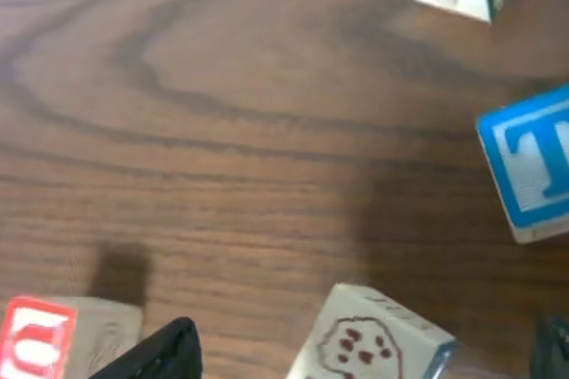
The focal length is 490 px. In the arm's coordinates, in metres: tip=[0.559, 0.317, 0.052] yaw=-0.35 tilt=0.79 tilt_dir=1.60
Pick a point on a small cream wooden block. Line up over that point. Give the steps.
Small cream wooden block: at (373, 355)
Going straight down, the gripper lands at: (390, 354)
Gap right in the image ≈ -0.004 m
Gap up in the image ≈ 0.000 m
Image right, in the arm's axes = (cos(yaw), sin(yaw)) = (cos(-0.35), sin(-0.35)) = (0.939, -0.343)
Image up, in the arm's axes = (-sin(yaw), cos(yaw)) = (0.343, 0.939)
Move = gap right × image right + gap up × image up = -0.004 × (0.939, -0.343) + 0.000 × (0.343, 0.939) = (-0.004, 0.001) m
New position = tip + move = (0.559, 0.317) + (-0.004, 0.001) = (0.555, 0.318) m
Length of the move = √((-0.004)² + 0.001²) = 0.004 m
Lined up already (within 0.02 m)? 0.004 < 0.02, so yes
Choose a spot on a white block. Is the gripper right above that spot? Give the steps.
White block: at (565, 175)
Going straight down, the gripper lands at: (390, 354)
Gap right in the image ≈ 0.043 m
Gap up in the image ≈ 0.040 m
Image right, in the arm's axes = (cos(yaw), sin(yaw)) = (cos(-0.35), sin(-0.35)) = (0.939, -0.343)
Image up, in the arm's axes = (-sin(yaw), cos(yaw)) = (0.343, 0.939)
Move = gap right × image right + gap up × image up = 0.043 × (0.939, -0.343) + 0.040 × (0.343, 0.939) = (0.054, 0.023) m
New position = tip + move = (0.559, 0.317) + (0.054, 0.023) = (0.613, 0.340) m
Length of the move = √(0.054² + 0.023²) = 0.059 m
Lined up (within 0.02 m)? 0.059 ≥ 0.02, so no
